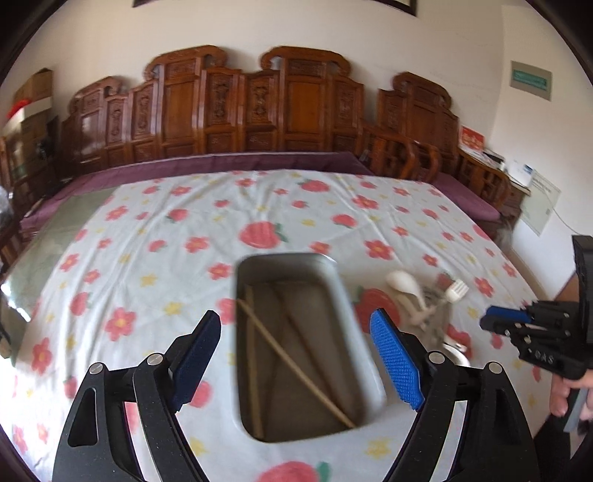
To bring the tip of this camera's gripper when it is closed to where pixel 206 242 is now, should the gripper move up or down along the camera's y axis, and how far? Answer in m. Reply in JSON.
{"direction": "up", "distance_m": 0.052}

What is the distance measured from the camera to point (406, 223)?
18.84 inches

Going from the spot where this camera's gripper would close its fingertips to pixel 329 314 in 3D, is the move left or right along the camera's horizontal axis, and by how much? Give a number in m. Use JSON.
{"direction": "right", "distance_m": 0.043}

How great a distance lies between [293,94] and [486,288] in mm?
1238

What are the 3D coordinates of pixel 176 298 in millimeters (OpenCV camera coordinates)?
(-163, 63, 278)

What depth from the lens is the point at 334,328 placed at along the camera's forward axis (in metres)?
0.267

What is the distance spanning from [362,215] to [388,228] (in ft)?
0.216

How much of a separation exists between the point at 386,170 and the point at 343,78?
63.9cm

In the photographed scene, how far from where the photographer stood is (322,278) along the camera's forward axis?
0.306 metres

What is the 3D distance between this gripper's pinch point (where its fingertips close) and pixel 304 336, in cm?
14.1

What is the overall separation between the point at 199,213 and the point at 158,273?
17.7 centimetres

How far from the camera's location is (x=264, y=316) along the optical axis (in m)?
0.272

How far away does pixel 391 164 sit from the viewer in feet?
2.924

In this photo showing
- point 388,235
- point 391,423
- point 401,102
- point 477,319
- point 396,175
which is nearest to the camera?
point 391,423

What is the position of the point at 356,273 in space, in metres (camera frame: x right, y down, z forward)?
(0.094, 0.033, 0.345)

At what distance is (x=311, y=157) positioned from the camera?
43.41 inches

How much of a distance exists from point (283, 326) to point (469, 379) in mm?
225

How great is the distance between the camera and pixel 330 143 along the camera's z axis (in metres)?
1.191

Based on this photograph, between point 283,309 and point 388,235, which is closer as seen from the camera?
point 283,309

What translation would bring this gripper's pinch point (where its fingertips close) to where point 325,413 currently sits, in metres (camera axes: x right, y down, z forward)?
(0.030, 0.128, 0.056)

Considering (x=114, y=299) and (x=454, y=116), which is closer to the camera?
(x=114, y=299)

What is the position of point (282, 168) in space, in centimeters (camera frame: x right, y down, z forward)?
(-5.8, -36.9, 96.2)

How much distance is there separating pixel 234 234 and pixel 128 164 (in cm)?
123.7

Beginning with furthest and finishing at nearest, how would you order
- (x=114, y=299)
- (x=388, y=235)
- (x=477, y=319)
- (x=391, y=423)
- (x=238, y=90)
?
(x=238, y=90), (x=388, y=235), (x=477, y=319), (x=114, y=299), (x=391, y=423)

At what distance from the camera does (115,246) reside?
13.39 inches

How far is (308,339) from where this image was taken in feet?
0.832

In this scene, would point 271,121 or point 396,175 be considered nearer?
point 396,175
